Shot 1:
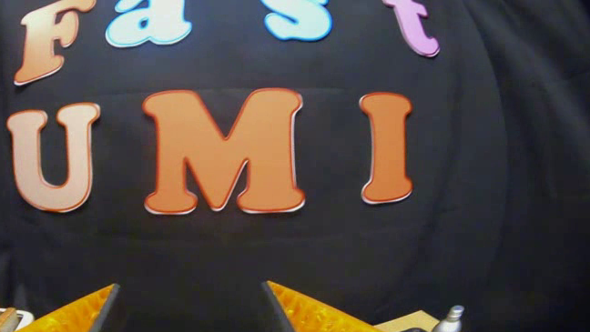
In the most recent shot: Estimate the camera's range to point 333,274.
73.8 centimeters
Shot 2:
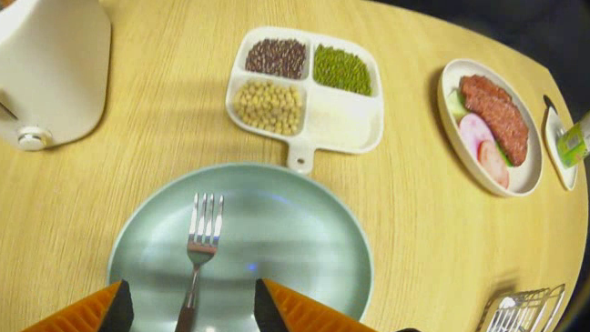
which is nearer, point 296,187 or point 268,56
point 296,187
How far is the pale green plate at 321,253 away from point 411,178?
12.9 centimeters
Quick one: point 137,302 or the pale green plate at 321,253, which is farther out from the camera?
the pale green plate at 321,253
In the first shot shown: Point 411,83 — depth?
76.1 centimeters
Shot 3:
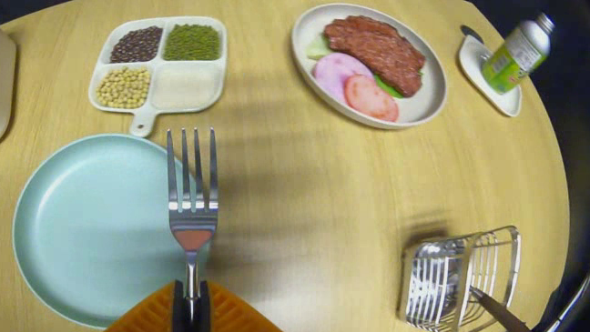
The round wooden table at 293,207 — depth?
28.3 centimeters
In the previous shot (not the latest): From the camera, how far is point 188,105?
29.1 centimeters
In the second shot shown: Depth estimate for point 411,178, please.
29.6 centimeters
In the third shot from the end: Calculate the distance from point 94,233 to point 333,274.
63.6 centimeters
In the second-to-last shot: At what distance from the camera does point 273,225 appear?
24.7 centimeters
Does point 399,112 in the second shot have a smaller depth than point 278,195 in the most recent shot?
no
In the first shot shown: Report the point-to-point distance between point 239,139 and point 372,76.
39.7 centimeters
